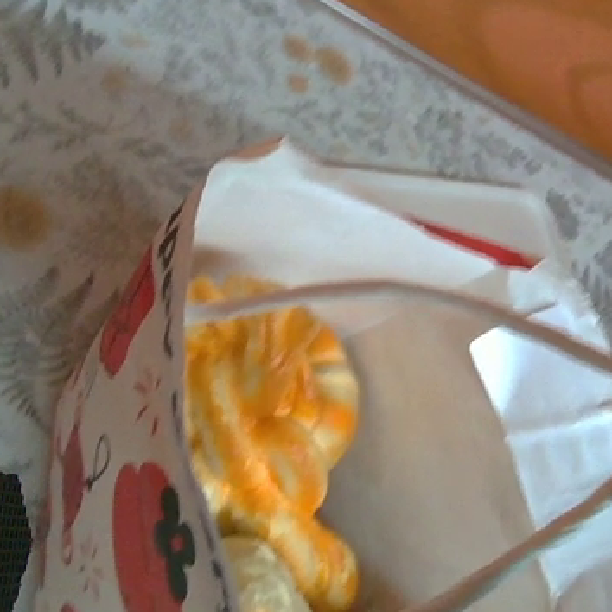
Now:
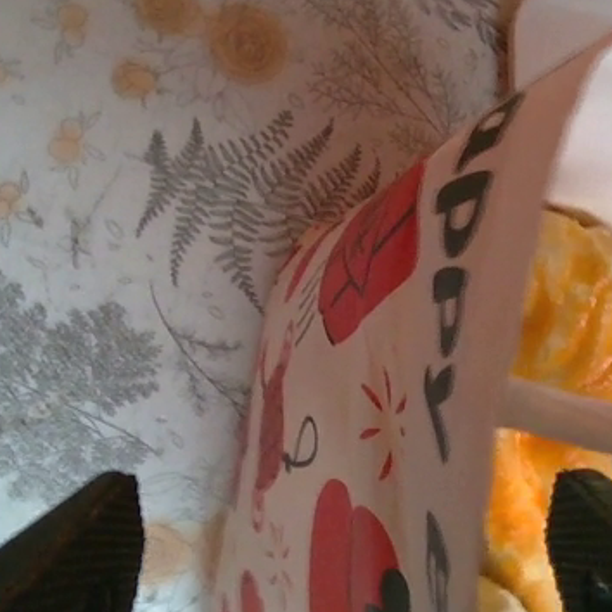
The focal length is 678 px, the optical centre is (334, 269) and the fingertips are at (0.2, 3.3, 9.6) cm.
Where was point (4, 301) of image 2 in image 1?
out of view
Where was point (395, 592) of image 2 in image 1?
[169, 499]
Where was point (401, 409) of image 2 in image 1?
[158, 384]
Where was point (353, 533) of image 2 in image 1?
[140, 486]
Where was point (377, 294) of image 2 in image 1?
[136, 324]
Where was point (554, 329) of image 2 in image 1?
[249, 339]
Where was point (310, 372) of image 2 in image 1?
[98, 408]
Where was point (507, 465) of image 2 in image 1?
[240, 444]
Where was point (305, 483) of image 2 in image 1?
[104, 485]
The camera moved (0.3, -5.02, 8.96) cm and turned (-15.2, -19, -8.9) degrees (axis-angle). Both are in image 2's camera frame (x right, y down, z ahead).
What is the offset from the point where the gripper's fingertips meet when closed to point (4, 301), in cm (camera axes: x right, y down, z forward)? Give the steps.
Match in image 1: out of view, so can't triangulate
Estimated depth ≈ 28.6 cm
Right of the camera ≈ -14.1 cm
Down from the camera ≈ 1.4 cm
From the fingertips = (right, down, depth) - fingertips = (-14.1, 1.4, 28.6) - (0.2, 3.3, 9.6) = (-14.3, -1.9, 19.0) cm
Between the fingers? no
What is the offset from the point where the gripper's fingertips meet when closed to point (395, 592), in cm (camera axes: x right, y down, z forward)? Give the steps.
Match in image 1: (169, 499)
Lens distortion: small
Corrected for the turn = (169, 499) rotated by (15.2, 19, 8.9) degrees = (382, 298)
Shift in y = 298 - 592 = -294 px
Pixels from centre = 298 - 269 = 29 px
Depth = (focal length * move down - pixels from centre * move ahead) / shift = (678 * (-5.02) - 29 * 8.96) / (-294) = (-3403.56 - 259.84) / (-294) = -3663.4 / (-294) = 12.5 cm
Right of the camera = (x - centre x) * depth / focal length = (395 - 334) * 12.5 / 678 = 1.1 cm
Down from the camera = (y - centre y) * depth / focal length = (592 - 269) * 12.5 / 678 = 6.0 cm
From the fingertips = (right, down, depth) - fingertips = (1.1, 6.0, 12.5) - (0.2, 3.3, 9.6) = (0.9, 2.7, 2.9) cm
Between the fingers? no
